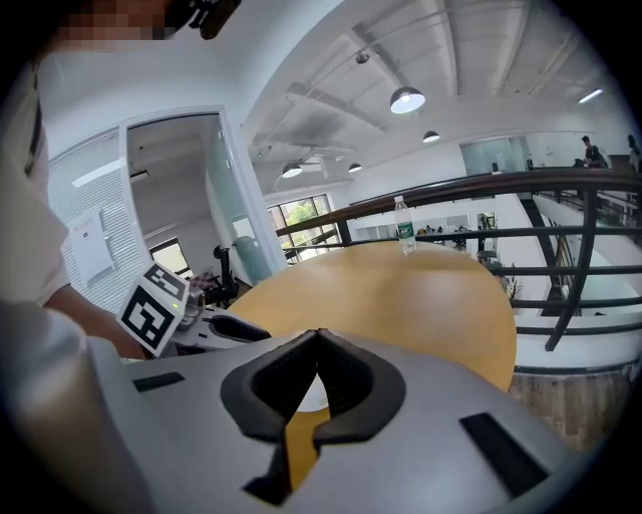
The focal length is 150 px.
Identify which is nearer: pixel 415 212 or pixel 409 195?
pixel 409 195

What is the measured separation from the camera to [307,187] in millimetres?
5243

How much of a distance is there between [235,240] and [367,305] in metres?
1.992

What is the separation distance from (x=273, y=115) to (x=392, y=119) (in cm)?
417.5

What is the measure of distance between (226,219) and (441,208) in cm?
635.6

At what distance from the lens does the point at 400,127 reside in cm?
417.3

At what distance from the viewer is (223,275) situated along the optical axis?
192.7cm

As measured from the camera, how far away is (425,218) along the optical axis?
16.494ft

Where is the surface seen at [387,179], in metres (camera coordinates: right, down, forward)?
(2.747, -3.093, 5.586)

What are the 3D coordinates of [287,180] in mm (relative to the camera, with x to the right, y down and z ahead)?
(-1126, -2473, 4709)

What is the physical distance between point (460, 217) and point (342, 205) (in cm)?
483.0

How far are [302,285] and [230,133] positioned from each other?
1.579m

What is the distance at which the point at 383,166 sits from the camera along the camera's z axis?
544.5 centimetres

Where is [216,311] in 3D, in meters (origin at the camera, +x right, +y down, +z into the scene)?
(-0.165, 0.091, 0.202)

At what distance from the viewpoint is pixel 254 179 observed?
1.281m

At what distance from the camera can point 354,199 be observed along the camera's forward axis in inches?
268.39

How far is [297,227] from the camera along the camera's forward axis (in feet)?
4.319

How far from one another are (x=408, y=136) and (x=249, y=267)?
6497 mm

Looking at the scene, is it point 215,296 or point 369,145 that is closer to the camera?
point 215,296

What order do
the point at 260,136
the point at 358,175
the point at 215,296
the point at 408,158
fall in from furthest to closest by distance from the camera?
1. the point at 358,175
2. the point at 408,158
3. the point at 260,136
4. the point at 215,296

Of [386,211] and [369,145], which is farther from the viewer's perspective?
[369,145]

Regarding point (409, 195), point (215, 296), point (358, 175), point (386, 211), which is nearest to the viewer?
point (409, 195)

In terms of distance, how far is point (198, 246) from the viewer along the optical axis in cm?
320.6
